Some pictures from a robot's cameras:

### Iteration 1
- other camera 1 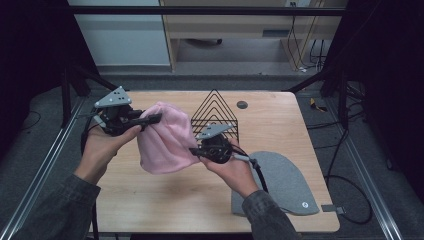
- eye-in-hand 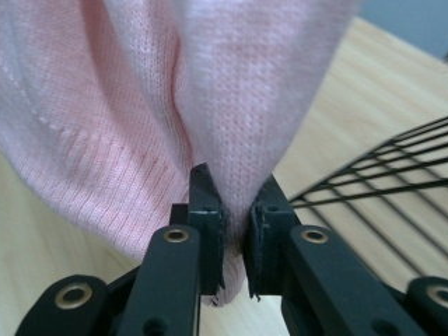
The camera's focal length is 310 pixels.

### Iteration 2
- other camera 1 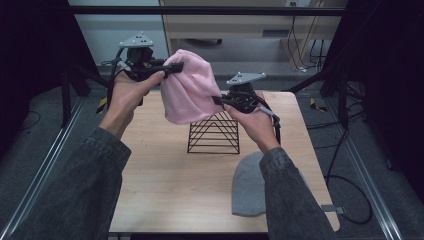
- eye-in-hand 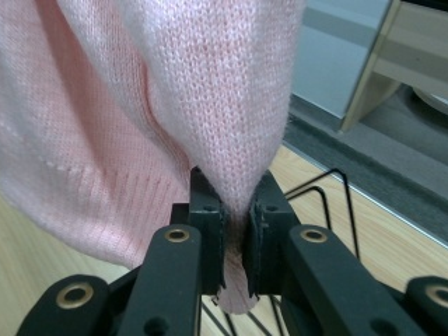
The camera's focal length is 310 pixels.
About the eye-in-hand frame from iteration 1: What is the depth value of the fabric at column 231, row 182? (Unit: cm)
That's 8.4 cm.
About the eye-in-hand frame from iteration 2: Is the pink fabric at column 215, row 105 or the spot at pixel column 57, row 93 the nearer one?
The pink fabric at column 215, row 105.
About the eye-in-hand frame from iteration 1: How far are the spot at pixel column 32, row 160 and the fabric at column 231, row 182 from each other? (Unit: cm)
Close to 10.9 cm.
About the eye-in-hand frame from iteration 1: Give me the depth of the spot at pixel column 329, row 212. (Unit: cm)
28.0 cm, roughly.
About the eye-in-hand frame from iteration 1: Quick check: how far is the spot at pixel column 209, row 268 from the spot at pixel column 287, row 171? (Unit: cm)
Just about 23.5 cm.
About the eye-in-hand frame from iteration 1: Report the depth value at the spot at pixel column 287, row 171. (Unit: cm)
Approximately 30.5 cm.
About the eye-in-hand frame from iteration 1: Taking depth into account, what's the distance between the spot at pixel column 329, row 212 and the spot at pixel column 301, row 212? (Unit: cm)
I'd say 2.5 cm.
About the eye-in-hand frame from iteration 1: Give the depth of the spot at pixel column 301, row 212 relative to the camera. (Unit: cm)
27.9 cm.
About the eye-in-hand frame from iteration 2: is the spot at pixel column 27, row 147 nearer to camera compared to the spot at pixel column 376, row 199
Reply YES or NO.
YES
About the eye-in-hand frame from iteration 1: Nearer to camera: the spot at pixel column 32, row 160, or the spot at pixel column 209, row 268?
Pretty sure it's the spot at pixel column 209, row 268.
